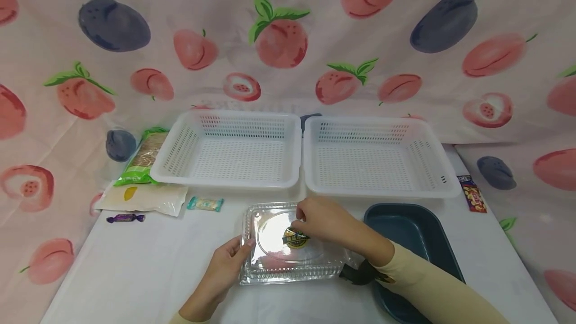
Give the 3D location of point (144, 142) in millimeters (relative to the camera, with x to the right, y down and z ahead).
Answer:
(-430, -67, 651)

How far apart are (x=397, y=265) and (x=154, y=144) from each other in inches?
27.07

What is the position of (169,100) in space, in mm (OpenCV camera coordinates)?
(-322, -192, 594)

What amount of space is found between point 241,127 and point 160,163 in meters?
0.26

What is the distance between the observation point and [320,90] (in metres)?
0.53

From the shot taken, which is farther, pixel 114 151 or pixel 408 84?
pixel 114 151

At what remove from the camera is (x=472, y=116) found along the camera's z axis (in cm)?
54.6

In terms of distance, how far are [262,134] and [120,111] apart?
38.1 centimetres

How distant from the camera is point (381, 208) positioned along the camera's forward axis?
561 mm

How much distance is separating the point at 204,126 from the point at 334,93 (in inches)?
15.78

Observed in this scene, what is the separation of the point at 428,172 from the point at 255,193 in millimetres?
457

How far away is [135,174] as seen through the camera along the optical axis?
1.912ft

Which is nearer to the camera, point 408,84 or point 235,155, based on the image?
point 408,84

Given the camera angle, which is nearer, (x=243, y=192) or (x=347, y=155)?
(x=243, y=192)

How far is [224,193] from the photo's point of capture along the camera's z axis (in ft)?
1.90

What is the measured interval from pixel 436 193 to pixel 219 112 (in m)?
0.63

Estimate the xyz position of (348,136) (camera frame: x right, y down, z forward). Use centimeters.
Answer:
(18.5, -8.8, 64.6)

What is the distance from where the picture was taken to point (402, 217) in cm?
53.3

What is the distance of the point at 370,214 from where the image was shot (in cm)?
58.1

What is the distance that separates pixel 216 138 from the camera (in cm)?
69.0

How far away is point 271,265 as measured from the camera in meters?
0.43
